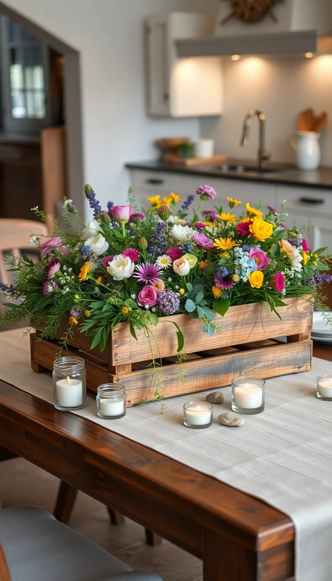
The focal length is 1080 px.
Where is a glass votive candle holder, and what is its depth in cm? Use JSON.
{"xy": [69, 383], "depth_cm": 245.8}
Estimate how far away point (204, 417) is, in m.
2.39
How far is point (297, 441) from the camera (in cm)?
234.3
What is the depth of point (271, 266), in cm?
252.2
